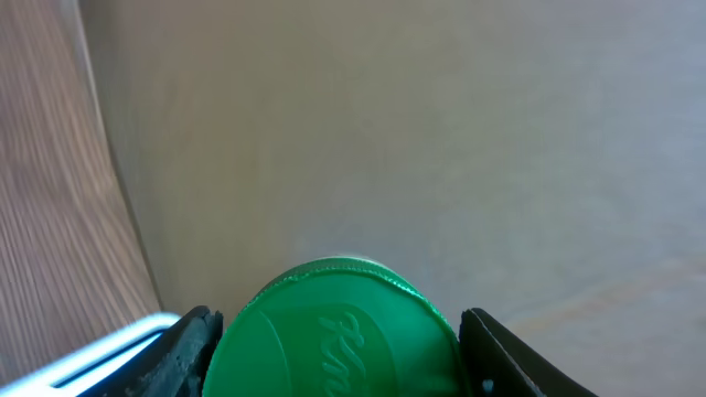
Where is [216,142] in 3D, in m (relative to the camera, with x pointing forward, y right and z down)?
(0.310, -0.115, -0.047)

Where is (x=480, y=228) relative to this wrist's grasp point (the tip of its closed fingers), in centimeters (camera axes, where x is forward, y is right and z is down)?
(11.3, 7.6, -1.6)

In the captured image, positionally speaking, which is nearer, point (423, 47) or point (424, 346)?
point (424, 346)

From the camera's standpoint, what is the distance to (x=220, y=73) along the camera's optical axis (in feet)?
1.015

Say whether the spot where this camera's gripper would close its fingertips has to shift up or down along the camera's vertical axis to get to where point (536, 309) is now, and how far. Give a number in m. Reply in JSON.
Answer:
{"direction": "down", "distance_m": 0.026}

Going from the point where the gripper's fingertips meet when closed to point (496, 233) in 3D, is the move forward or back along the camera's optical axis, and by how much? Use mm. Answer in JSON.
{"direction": "forward", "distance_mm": 109}

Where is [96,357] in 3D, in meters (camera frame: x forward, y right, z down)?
(0.195, -0.139, 0.088)

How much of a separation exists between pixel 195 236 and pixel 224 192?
0.051 m

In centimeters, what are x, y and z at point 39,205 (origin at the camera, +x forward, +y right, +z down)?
(28.5, -25.0, 0.7)

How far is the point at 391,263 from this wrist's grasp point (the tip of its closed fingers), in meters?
0.141

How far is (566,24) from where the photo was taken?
0.632 feet

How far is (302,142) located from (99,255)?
0.203 meters

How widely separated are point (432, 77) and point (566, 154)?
0.089 metres

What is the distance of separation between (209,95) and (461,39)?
0.710ft

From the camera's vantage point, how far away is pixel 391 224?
234mm

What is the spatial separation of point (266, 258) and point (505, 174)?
0.603 feet

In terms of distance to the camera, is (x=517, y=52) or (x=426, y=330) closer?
(x=426, y=330)

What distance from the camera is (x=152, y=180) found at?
0.347 m

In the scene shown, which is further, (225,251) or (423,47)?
(225,251)

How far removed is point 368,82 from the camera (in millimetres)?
245

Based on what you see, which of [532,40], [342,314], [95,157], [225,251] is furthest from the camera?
[95,157]

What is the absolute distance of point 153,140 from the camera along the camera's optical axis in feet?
1.141

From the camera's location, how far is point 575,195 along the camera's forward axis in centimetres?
18.7

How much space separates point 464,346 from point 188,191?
295mm

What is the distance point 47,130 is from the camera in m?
0.323

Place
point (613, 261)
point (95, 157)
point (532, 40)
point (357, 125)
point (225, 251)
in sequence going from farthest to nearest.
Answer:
1. point (95, 157)
2. point (225, 251)
3. point (357, 125)
4. point (532, 40)
5. point (613, 261)

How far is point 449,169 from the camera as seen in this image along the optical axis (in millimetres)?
218
